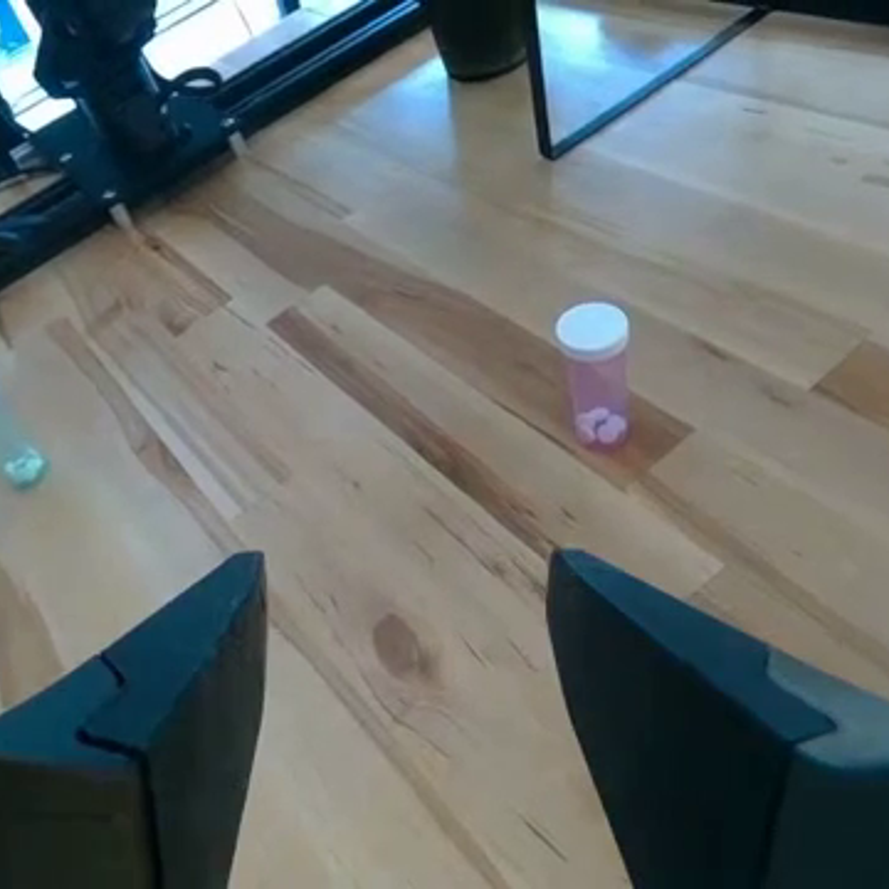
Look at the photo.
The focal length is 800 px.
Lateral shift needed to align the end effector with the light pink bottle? Maybe 84 mm right.
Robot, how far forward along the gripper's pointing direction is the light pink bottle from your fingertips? 205 mm from the fingertips.
